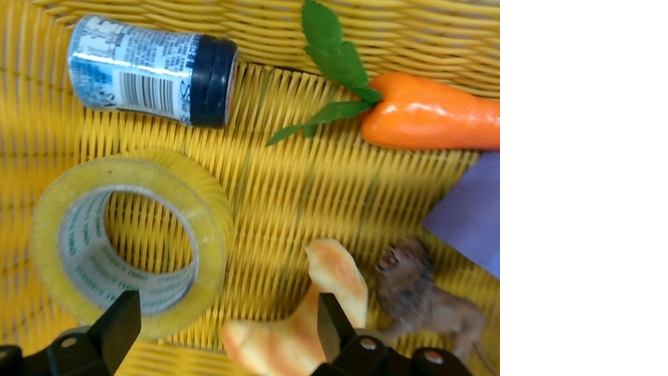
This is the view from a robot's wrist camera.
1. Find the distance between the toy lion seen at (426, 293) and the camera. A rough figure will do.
19 cm.
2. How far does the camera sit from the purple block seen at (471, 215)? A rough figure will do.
17 cm.
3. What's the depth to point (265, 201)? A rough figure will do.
21 cm.
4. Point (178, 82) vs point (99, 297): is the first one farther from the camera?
No.
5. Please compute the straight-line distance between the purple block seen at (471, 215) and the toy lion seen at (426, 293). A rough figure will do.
6 cm.
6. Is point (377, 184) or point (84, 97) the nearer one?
Point (84, 97).
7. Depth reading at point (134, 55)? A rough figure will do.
14 cm.
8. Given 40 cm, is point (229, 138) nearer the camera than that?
Yes.
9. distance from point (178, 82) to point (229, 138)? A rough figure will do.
6 cm.
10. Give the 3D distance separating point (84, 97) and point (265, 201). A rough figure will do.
13 cm.
